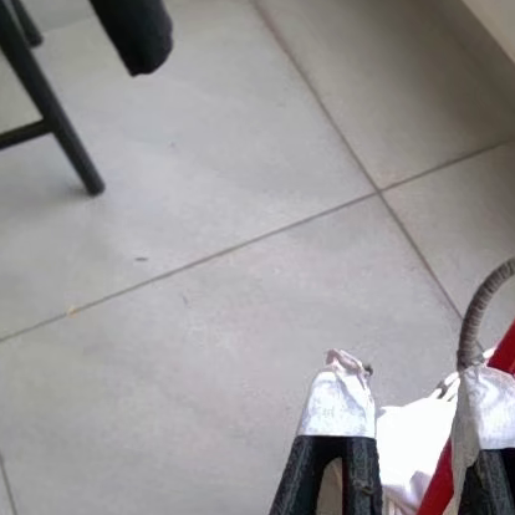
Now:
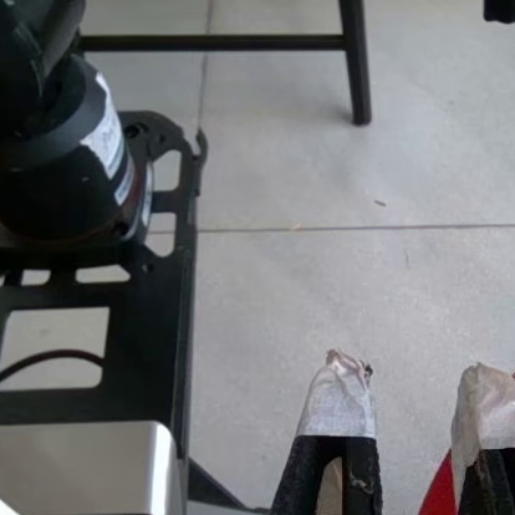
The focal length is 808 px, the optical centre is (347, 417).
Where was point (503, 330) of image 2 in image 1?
[295, 330]
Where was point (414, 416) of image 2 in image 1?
[244, 437]
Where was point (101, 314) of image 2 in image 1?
out of view
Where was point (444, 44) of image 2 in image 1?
[145, 92]
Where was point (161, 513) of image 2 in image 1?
out of view
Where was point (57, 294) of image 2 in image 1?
out of view
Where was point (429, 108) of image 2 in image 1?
[155, 156]
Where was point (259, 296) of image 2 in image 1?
[61, 387]
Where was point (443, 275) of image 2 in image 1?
[224, 302]
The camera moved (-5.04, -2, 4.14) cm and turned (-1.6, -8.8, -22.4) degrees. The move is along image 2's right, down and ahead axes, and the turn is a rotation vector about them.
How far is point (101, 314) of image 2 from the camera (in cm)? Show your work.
In image 1: out of view, so can't triangulate
Depth by eye ≈ 47.2 cm
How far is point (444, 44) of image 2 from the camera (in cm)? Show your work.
In image 1: (145, 92)
Lens distortion: small
With the camera's turn undone = (145, 92) rotated by (1.6, 8.8, 22.4) degrees = (410, 42)
Disparity in x = 410 − 444 = -34 px
Pixels from centre = 410 − 347 = 63 px
Depth = (focal length × move right − pixels from centre × move ahead) / disparity = (808 × (-5.04) − 63 × 4.14) / (-34) = (-4072.32 − 260.82) / (-34) = -4333.14 / (-34) = 127.4 cm
